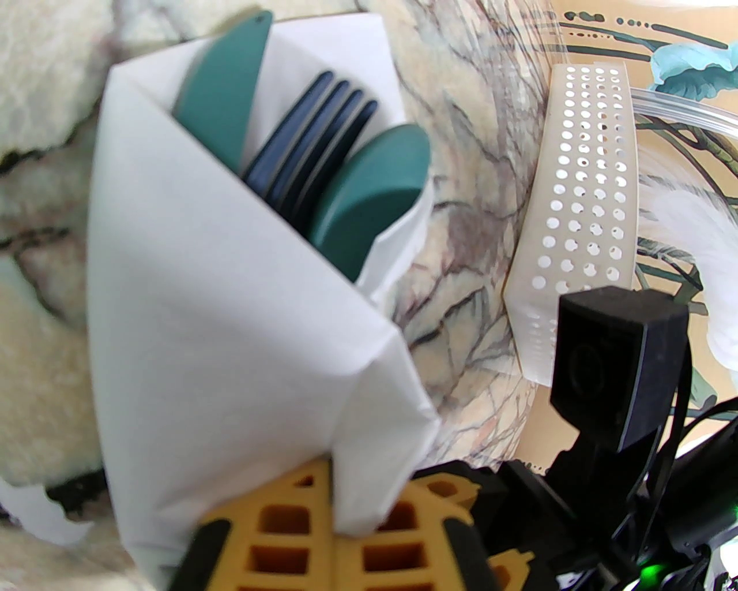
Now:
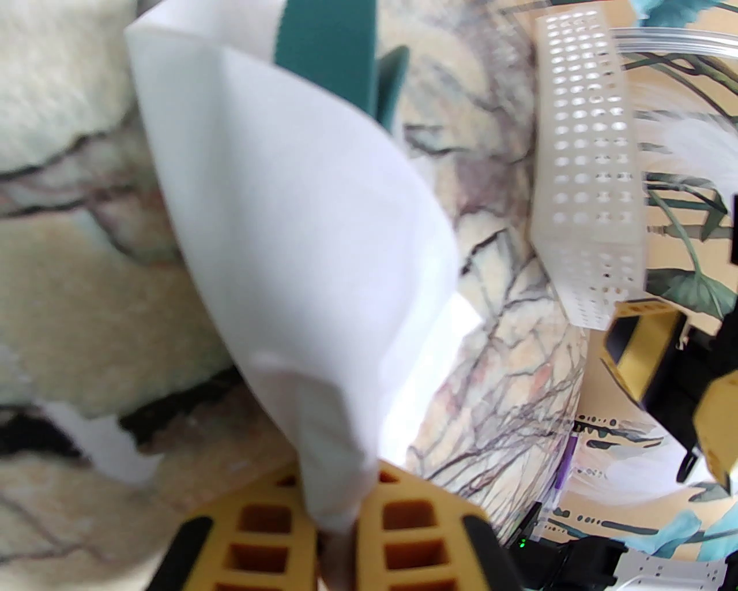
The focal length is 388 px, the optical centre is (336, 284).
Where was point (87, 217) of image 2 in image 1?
[11, 265]
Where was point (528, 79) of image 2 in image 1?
[536, 128]
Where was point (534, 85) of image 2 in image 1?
[540, 135]
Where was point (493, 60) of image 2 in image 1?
[508, 105]
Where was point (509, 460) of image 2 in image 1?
hidden
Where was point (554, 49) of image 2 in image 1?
[568, 102]
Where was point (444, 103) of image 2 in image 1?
[452, 149]
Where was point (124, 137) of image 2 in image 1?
[67, 163]
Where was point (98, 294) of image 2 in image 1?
[22, 360]
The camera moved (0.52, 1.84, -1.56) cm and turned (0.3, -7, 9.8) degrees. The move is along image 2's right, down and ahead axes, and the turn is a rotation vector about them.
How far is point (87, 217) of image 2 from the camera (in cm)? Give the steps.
In image 1: (11, 265)
Lens distortion: too large to triangulate
Estimated depth ≈ 6.2 cm
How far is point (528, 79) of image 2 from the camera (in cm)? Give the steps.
In image 1: (536, 128)
Lens distortion: too large to triangulate
Estimated depth ≈ 23.8 cm
